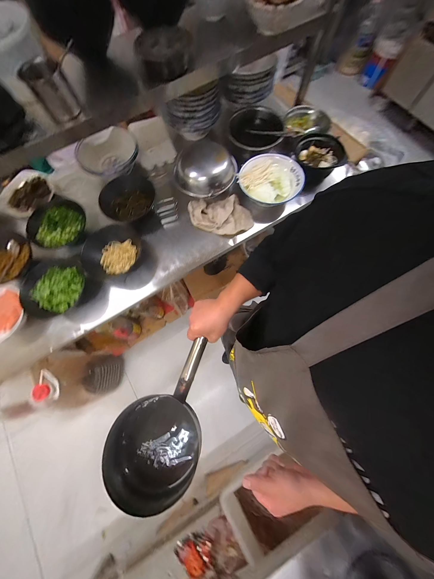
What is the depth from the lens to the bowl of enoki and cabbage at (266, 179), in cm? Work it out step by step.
Edges: (237, 179), (305, 179)
Actual span across the view ≈ 24.7 cm
Apparent span = 305 - 237 = 68 px
Focal length ≈ 200 px
Distance = focal length * actual span / apparent span = 200 * 24.7 / 68 = 72.6 cm
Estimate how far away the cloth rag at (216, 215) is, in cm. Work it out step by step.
Edges: (190, 221), (250, 213)
Actual span across the view ≈ 21.9 cm
Apparent span = sqrt((250 - 190)^2 + (221 - 213)^2) = 61 px
Distance = focal length * actual span / apparent span = 200 * 21.9 / 61 = 71.8 cm
